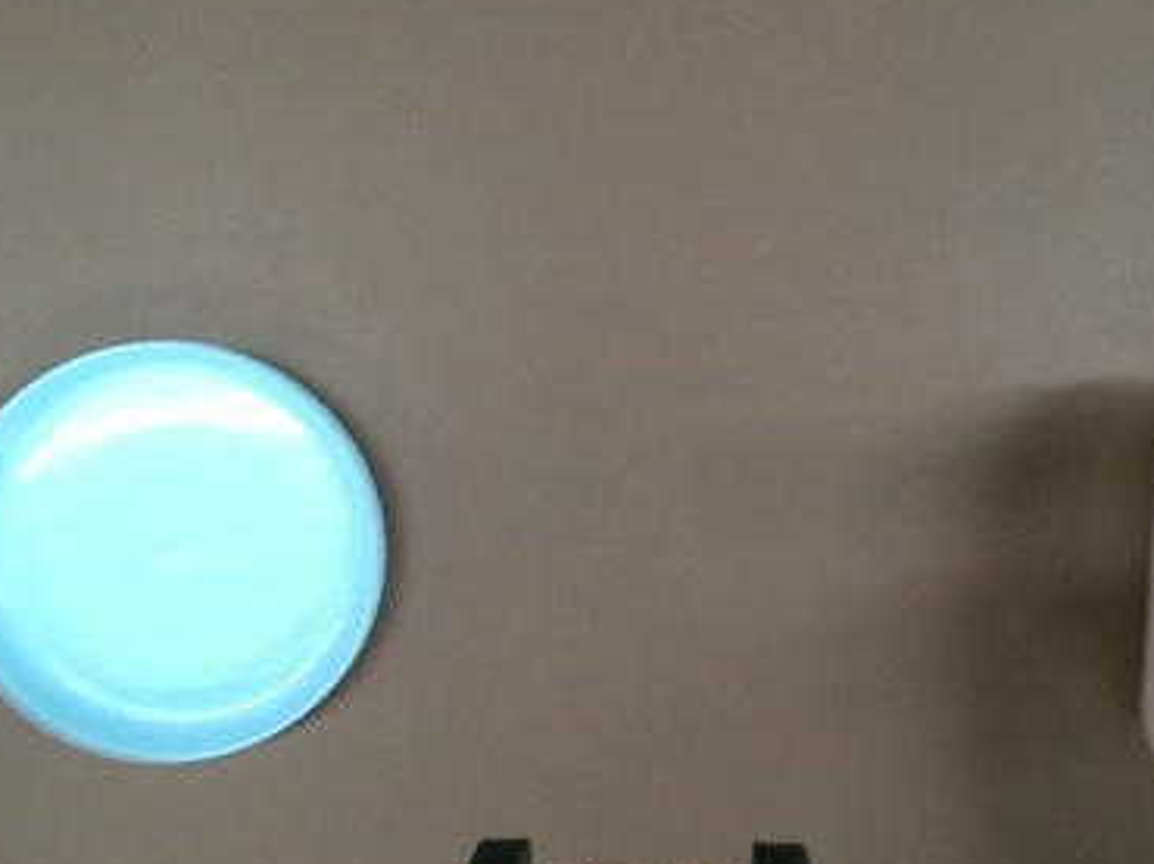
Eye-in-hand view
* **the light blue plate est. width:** 18.7cm
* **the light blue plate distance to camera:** 54.0cm
